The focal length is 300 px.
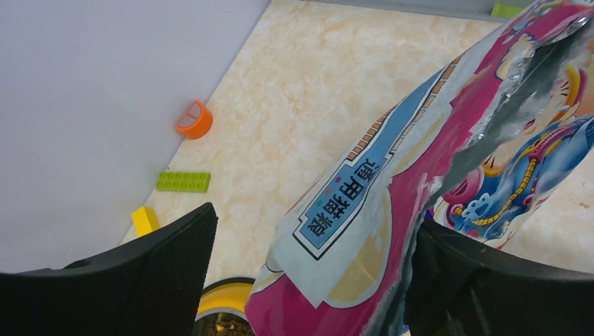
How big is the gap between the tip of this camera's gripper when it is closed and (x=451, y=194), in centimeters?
11.6

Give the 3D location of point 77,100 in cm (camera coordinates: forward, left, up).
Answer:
(37.9, 28.4, 8.6)

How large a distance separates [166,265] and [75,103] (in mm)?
392

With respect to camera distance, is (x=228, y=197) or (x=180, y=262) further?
(x=228, y=197)

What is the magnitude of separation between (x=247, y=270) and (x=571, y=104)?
38.3 cm

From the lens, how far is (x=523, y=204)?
0.246 m

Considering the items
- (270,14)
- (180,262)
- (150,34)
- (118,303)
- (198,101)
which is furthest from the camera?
(270,14)

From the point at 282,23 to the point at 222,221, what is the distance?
398 mm

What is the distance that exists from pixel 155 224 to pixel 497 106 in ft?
1.625

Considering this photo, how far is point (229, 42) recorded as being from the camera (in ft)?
1.874

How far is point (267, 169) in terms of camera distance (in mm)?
474

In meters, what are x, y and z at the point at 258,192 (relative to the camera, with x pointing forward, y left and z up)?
(0.462, 0.066, -0.037)

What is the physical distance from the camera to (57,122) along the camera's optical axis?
1.203 ft

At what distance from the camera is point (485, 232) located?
24.2cm

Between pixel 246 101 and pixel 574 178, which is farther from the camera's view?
pixel 246 101

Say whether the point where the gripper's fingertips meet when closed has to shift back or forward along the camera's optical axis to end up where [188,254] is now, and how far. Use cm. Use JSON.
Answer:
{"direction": "back", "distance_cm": 3.9}

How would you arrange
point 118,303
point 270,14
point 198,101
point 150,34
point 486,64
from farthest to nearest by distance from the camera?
point 270,14 → point 198,101 → point 150,34 → point 486,64 → point 118,303

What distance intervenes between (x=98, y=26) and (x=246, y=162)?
0.860 ft

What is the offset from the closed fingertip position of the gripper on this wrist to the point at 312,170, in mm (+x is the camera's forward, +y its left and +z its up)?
(302, -15, 16)

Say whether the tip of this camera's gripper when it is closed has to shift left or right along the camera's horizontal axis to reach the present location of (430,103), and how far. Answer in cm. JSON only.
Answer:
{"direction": "right", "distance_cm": 5.9}

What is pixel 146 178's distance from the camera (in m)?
0.503

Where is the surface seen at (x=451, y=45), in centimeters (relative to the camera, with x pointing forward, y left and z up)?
(47.1, -23.5, 19.3)

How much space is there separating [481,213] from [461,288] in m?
0.175

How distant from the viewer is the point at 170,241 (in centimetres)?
9.5

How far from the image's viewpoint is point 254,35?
601mm

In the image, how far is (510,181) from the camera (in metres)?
0.224

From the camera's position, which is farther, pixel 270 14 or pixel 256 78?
pixel 270 14
